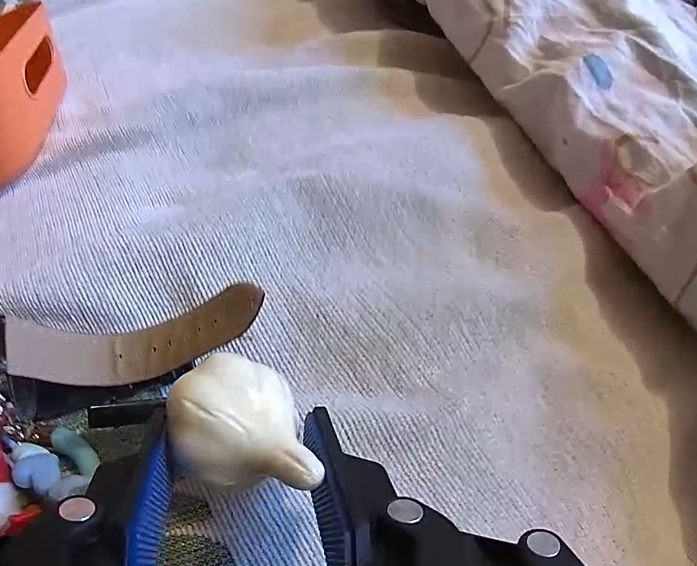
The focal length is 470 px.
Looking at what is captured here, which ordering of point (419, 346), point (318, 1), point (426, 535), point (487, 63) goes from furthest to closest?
point (318, 1) → point (487, 63) → point (419, 346) → point (426, 535)

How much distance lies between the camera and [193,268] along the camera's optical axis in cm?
17.1

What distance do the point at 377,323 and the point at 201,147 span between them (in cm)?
12.8

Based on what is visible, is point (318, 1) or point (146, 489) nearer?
point (146, 489)

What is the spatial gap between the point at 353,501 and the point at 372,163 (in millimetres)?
162

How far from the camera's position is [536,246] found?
0.195m

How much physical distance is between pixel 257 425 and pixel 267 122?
181 millimetres

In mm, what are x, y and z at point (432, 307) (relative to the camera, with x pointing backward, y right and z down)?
(-174, 31, 9)

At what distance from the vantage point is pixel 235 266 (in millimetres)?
173

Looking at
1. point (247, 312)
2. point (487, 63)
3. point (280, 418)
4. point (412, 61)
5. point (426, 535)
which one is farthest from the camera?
point (412, 61)

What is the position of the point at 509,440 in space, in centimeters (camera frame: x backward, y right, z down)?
(-14.4, 5.5, 5.0)

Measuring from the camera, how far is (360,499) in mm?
82

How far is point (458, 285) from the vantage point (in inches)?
7.08

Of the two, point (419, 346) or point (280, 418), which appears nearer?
point (280, 418)

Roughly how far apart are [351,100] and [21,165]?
0.185 m

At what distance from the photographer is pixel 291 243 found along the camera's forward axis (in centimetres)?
18.3

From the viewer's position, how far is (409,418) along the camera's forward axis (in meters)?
0.145

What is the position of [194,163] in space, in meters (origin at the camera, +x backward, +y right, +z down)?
(-0.216, -0.073, -0.059)

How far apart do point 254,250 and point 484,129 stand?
0.145m

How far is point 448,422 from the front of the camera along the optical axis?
5.75 inches

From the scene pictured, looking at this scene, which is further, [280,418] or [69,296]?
[69,296]

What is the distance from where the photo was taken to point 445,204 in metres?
0.203

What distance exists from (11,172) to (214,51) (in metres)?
0.168
